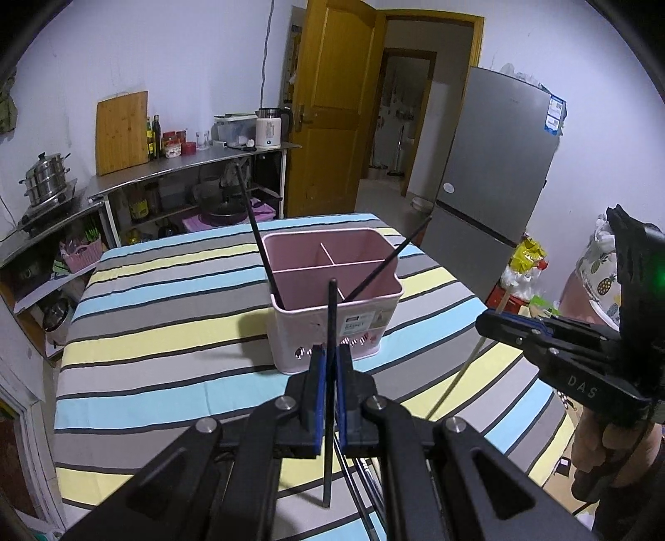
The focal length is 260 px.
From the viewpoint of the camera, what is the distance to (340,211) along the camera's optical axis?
2.219m

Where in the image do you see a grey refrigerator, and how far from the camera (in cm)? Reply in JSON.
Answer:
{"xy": [491, 166], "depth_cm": 90.6}

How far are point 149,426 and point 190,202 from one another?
1.459 m

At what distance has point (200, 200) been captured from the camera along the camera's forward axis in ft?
4.437

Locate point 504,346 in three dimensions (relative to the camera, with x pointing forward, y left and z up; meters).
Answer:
(0.361, -0.305, -0.105)

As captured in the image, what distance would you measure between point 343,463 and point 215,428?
8.56 inches

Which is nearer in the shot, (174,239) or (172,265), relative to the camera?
(172,265)

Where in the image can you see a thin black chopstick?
(330, 332)

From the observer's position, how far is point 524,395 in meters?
0.288

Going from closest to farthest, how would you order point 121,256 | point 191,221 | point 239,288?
point 239,288 → point 121,256 → point 191,221

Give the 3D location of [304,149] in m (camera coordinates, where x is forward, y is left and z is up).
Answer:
(1.517, 0.168, 0.903)

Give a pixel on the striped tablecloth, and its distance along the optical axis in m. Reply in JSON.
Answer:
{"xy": [166, 332], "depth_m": 0.308}

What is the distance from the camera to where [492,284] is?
1.139 meters

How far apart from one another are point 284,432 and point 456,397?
0.308 m

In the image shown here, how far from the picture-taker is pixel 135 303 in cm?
32.9

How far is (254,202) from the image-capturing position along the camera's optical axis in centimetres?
152.8

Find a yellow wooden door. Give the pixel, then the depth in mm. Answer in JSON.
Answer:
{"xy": [332, 104], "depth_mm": 1439}

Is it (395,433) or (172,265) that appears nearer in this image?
(395,433)

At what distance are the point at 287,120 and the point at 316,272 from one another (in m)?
1.324

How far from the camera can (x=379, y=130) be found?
321.1cm

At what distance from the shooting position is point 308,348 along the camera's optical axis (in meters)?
0.284
